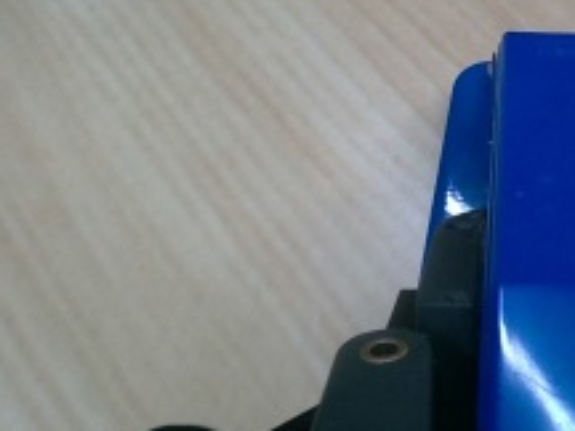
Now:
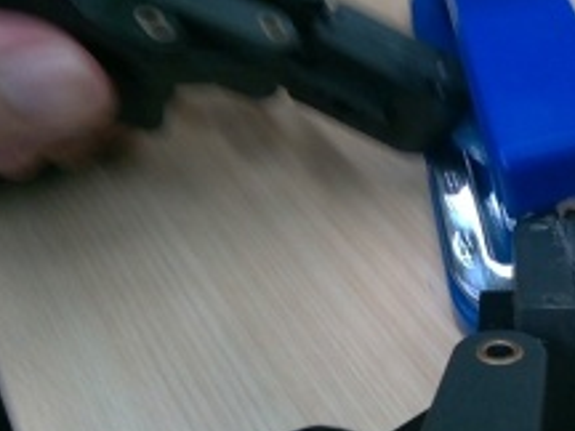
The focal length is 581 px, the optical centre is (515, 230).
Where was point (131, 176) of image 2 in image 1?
out of view
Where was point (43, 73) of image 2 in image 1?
out of view
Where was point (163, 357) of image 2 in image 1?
out of view
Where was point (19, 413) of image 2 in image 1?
out of view
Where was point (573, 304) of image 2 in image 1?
on the gripper
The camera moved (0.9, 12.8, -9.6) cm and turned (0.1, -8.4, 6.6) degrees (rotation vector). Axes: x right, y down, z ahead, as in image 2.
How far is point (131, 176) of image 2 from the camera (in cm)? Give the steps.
Match in image 1: out of view, so can't triangulate
Depth by eye: about 18.1 cm
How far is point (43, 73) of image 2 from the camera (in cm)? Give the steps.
Match in image 1: out of view, so can't triangulate
Depth by eye: about 10.6 cm
